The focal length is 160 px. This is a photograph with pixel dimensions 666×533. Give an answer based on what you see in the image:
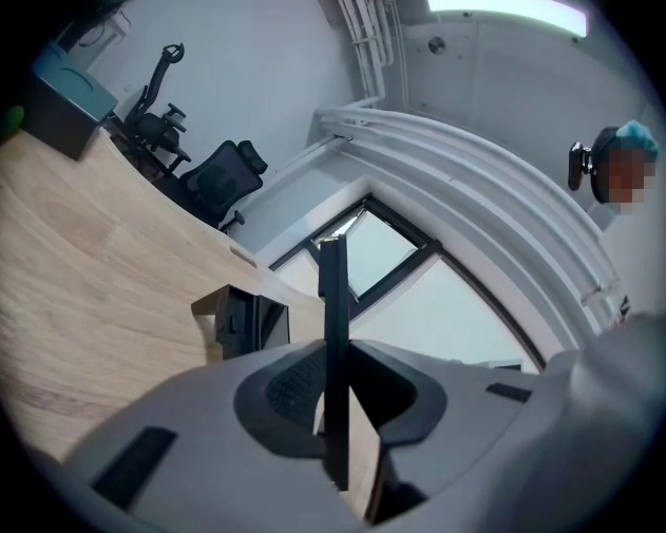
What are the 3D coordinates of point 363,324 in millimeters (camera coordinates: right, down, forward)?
(234, 448, 1177)

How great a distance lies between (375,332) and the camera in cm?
112.9

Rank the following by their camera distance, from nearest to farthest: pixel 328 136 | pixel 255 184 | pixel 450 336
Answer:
pixel 450 336 < pixel 255 184 < pixel 328 136

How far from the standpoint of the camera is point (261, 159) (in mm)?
1223

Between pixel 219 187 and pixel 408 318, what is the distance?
1.768m

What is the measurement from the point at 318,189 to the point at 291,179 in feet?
1.677

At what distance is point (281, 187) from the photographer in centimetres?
177.0

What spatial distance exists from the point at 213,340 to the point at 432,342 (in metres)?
1.258

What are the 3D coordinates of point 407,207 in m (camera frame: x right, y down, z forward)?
(0.634, -0.500, 1.227)

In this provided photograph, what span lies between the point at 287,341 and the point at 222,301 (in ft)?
0.374

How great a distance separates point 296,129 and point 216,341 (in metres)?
2.306

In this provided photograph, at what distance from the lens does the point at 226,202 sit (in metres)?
1.078

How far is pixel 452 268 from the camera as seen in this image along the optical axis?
3.640ft

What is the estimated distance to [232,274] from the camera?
338 mm

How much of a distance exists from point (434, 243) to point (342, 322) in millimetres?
1350

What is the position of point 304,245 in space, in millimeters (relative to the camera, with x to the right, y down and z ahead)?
(-289, -214, 1594)

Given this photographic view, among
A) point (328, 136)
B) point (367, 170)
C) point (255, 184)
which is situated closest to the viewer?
point (255, 184)

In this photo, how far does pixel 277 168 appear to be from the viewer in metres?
1.670

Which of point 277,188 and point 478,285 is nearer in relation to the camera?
point 478,285

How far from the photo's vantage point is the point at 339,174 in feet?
5.036

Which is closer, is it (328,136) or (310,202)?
(310,202)

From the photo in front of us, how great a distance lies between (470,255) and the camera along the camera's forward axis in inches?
36.54
